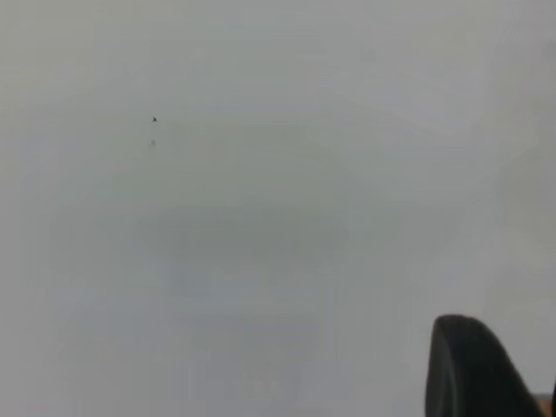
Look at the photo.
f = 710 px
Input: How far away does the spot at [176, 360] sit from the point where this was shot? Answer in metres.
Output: Close to 0.471 metres.
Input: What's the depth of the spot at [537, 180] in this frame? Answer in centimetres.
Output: Around 53.7 centimetres.
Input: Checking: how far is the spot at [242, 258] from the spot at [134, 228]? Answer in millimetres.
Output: They're about 82 millimetres apart.
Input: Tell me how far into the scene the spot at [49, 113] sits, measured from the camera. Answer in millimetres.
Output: The depth is 554 millimetres.
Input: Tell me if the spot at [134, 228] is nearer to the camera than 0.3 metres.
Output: nope
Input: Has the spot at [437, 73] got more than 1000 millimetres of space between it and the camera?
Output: nope
